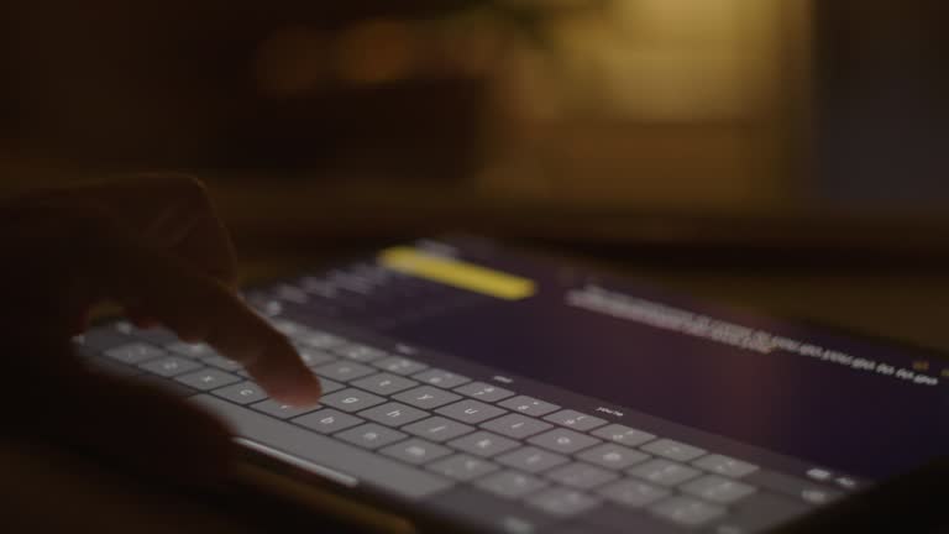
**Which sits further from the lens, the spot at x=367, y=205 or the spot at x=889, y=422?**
The spot at x=367, y=205

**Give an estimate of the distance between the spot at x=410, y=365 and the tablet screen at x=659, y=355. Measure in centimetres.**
7.6 cm

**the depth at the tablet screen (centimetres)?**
56.5 cm

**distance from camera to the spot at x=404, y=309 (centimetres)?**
61.0 cm

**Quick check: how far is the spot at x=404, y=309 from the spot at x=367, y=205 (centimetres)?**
20.7 cm

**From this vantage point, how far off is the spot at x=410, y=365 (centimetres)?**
55.7 cm

